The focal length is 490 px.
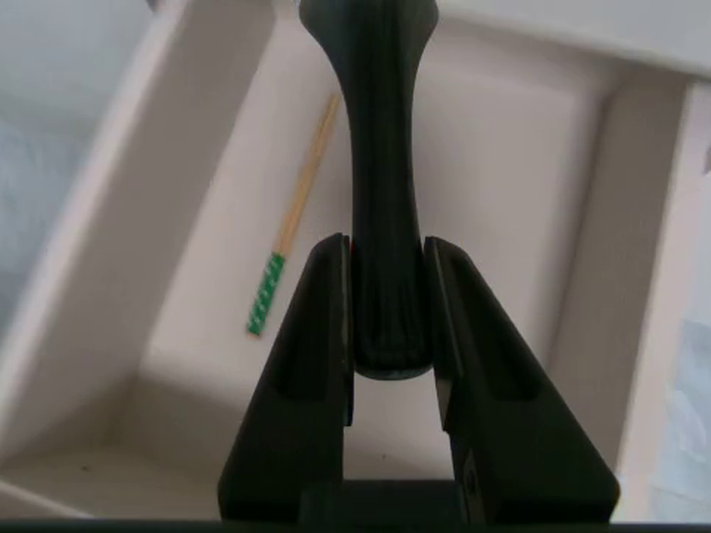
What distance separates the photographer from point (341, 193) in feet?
1.369

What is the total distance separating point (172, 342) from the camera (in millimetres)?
400

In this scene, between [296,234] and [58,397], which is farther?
[296,234]

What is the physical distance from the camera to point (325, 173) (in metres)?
0.421

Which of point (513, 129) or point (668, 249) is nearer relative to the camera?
point (668, 249)

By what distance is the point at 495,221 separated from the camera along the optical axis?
403 millimetres

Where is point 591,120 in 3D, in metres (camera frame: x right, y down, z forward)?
(0.193, -0.119, 0.393)

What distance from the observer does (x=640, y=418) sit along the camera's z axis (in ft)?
0.800

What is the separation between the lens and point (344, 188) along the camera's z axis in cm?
41.7

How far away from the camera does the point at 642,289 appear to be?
266mm

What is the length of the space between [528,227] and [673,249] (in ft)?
0.473

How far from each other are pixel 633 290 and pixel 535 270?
4.73 inches

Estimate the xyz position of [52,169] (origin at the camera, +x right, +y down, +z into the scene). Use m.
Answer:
(-0.564, -0.181, 0.887)

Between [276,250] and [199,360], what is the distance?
11.0cm

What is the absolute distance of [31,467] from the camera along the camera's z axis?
0.948 ft

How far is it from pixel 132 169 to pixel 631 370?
316mm

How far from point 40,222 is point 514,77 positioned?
2.727ft

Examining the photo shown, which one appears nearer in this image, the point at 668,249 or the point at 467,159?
the point at 668,249

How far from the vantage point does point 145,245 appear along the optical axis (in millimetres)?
352

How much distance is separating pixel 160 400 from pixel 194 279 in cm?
10.3

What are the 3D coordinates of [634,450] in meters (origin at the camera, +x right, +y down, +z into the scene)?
(0.139, 0.092, 0.240)
